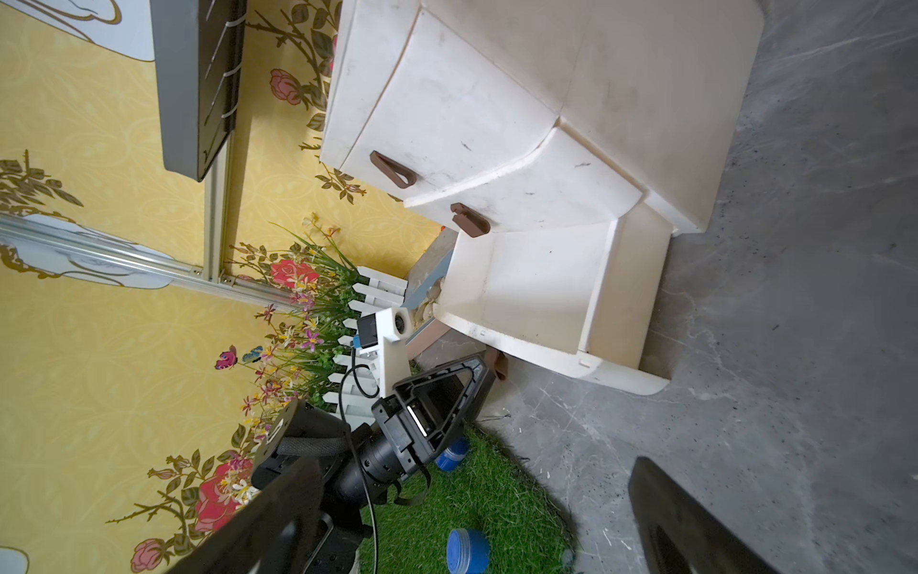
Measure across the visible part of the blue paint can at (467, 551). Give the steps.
Physical size ≈ 4.0 cm
Endpoints: (447, 551), (489, 551)
Size in pixels = 489 - 447 = 42 px
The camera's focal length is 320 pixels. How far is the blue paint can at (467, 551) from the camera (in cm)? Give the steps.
Distance = focal length · physical size / size in pixels = 320 · 4.0 / 42 = 30.5 cm
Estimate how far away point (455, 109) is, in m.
0.16
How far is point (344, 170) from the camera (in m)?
0.29
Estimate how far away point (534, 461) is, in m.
0.30
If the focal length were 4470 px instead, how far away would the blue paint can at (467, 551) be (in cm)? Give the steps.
Distance = focal length · physical size / size in pixels = 4470 · 4.0 / 42 = 425.7 cm
